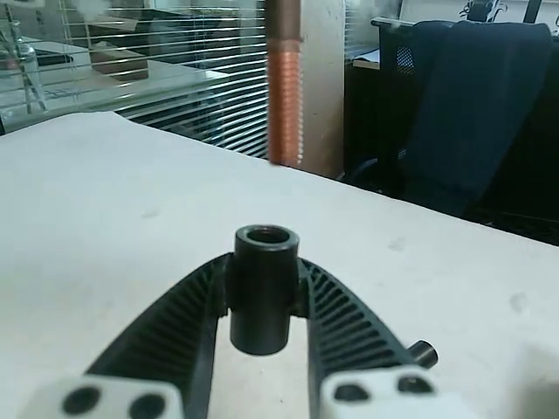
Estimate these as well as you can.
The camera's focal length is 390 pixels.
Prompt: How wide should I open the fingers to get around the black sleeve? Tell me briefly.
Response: About 0.025 m, judging by the image.

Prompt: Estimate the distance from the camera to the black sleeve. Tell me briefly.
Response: It's 0.126 m away.

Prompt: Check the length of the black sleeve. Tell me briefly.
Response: close to 0.044 m

